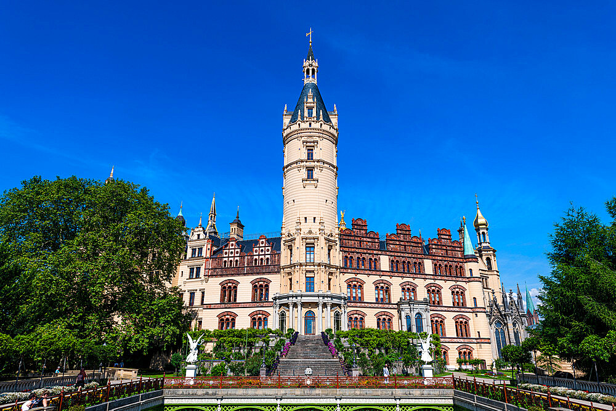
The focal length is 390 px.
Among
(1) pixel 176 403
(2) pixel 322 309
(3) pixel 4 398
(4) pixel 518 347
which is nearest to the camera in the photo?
(3) pixel 4 398

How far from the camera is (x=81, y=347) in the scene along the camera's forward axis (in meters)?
28.1

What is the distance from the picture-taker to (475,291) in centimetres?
5375

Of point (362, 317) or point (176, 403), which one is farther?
point (362, 317)

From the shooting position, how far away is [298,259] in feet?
161

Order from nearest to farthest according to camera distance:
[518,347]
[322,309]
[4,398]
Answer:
[4,398]
[518,347]
[322,309]

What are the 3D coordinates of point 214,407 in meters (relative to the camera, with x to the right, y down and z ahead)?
(-5.77, 12.40, 23.66)

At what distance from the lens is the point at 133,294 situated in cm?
3359

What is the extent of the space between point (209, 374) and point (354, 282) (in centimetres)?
2311

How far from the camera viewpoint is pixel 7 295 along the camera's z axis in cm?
2959

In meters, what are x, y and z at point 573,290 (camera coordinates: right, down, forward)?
(19.67, 6.29, 28.52)

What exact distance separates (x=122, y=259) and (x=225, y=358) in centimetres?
1323

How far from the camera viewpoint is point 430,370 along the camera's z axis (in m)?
29.1

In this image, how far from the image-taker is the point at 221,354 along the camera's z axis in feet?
121

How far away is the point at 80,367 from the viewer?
39938 mm

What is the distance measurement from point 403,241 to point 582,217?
80.7 ft

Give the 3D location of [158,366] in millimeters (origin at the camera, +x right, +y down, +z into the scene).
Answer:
(-18873, 20390, 48688)

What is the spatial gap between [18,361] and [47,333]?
10.3 metres

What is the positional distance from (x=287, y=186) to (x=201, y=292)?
18.7m

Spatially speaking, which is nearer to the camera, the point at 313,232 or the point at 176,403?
the point at 176,403

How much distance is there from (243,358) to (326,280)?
15.4m

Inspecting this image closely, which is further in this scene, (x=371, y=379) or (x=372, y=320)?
(x=372, y=320)

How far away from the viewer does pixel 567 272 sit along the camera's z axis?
2864 centimetres
